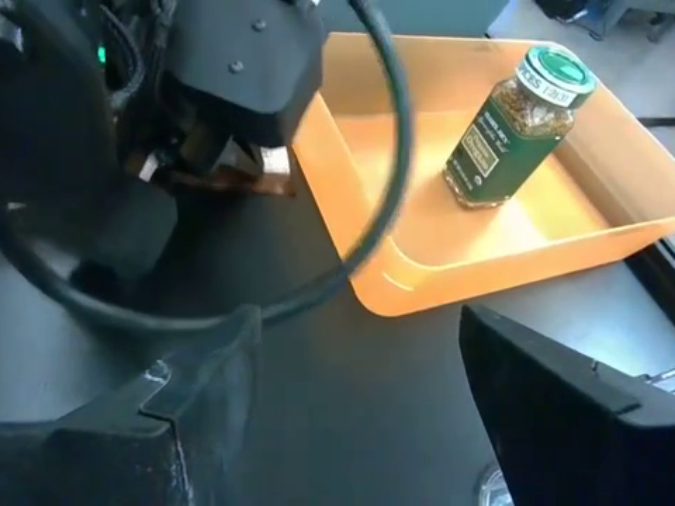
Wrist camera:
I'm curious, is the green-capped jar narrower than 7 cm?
yes
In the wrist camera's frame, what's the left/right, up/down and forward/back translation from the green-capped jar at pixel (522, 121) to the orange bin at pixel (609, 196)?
11.1 cm to the right, then 3.4 cm down, then 9.2 cm forward
